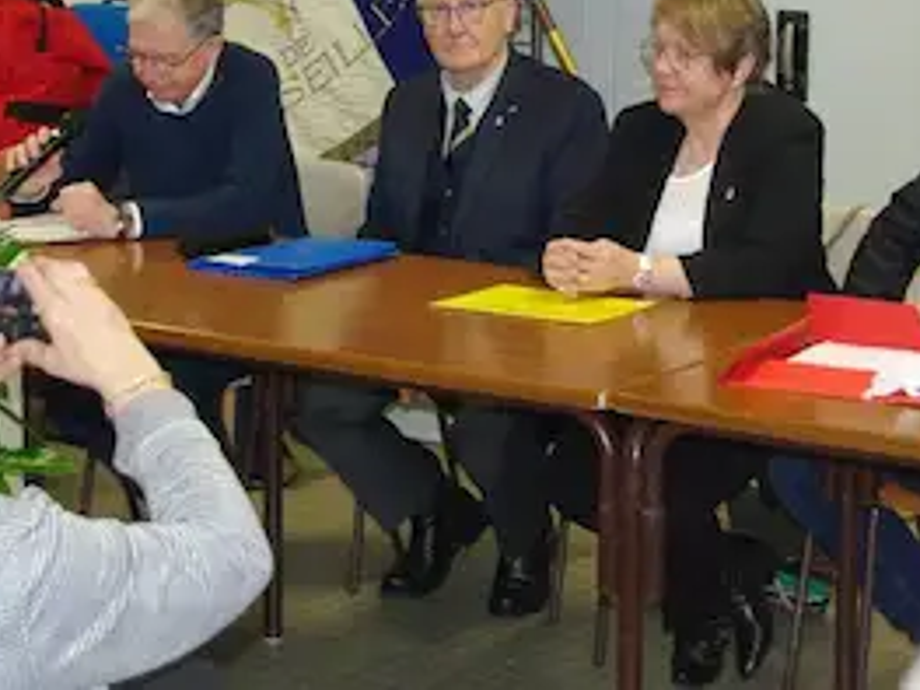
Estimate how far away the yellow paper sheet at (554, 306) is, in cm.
385.4
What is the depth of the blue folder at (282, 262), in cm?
417.6
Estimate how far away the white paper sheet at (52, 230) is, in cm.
440.2
